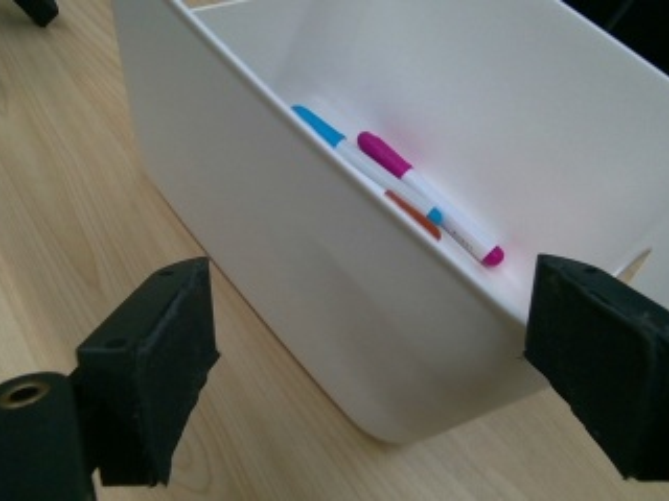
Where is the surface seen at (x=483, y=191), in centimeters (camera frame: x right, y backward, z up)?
(10.3, -31.2, 4.1)

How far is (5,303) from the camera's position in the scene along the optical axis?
223mm

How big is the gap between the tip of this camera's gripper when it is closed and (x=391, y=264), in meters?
0.034

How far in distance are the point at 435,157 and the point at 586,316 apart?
260mm

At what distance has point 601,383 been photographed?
76 millimetres

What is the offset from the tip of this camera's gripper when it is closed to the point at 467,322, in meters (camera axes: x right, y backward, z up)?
(0.031, -0.022, -0.015)

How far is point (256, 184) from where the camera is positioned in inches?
7.10

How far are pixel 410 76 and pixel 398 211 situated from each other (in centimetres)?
21.1

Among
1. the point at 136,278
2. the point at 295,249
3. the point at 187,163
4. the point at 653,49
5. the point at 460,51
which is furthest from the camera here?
the point at 653,49

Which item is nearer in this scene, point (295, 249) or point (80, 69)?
point (295, 249)

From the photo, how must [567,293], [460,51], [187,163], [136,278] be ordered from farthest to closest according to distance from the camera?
[460,51] > [136,278] > [187,163] > [567,293]

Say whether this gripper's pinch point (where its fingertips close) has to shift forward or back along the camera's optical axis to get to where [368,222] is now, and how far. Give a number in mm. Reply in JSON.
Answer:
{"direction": "forward", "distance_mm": 29}

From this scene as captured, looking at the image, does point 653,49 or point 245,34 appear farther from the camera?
point 653,49

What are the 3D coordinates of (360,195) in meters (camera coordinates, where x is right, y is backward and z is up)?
(0.008, -0.137, 0.017)

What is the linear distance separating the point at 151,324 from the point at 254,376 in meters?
0.175

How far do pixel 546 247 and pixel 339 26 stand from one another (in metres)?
0.206

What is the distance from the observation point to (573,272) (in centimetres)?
8.6

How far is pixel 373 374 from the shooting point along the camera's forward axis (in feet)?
0.632

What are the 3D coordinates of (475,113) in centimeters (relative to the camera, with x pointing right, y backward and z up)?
(9.0, -29.1, 8.8)

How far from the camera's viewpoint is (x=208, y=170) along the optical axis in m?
0.207

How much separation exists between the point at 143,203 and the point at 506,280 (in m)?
0.242

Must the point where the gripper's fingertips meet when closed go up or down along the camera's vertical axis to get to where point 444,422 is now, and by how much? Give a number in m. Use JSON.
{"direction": "down", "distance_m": 0.064}

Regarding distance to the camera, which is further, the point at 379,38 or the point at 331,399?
the point at 379,38

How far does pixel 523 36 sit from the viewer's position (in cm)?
25.0

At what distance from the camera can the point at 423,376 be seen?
168 mm

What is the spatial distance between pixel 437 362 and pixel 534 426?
0.146 metres

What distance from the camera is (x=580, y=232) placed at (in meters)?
0.272
